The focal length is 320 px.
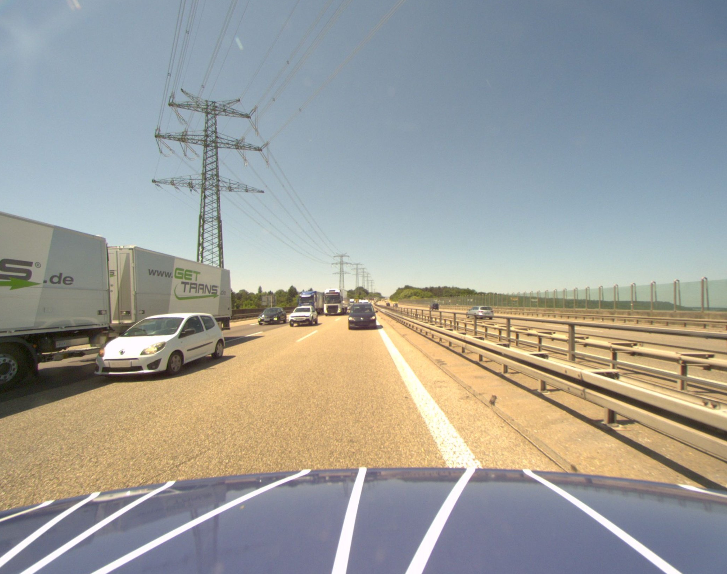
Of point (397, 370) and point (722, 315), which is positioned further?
point (722, 315)

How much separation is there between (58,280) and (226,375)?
4342 mm

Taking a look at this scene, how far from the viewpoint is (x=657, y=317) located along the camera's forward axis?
26.3 m

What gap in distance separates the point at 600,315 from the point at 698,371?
112ft

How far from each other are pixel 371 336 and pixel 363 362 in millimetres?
7610

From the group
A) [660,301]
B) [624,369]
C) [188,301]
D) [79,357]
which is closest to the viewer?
[624,369]

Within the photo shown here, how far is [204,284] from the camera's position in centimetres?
1445

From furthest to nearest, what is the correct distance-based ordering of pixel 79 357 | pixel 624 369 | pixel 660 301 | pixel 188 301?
pixel 660 301, pixel 188 301, pixel 79 357, pixel 624 369

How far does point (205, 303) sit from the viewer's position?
1438 centimetres

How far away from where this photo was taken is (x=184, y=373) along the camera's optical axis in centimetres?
787

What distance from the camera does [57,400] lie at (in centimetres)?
610

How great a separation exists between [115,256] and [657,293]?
36561mm

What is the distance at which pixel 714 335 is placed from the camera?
19683 mm

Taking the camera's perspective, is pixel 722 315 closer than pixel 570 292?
Yes

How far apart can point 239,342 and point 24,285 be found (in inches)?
357

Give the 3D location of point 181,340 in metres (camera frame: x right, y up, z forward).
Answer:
(-4.56, -1.33, 7.90)

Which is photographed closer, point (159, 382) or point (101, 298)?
point (159, 382)

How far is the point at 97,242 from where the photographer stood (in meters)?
8.78

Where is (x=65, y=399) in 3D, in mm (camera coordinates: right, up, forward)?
(-5965, -2250, 6239)

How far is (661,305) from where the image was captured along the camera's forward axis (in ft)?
87.4

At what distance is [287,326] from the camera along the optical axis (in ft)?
84.5

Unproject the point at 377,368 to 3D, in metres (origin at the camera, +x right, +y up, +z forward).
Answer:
(0.36, -2.15, 8.29)

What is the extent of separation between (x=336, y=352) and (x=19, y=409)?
24.8ft
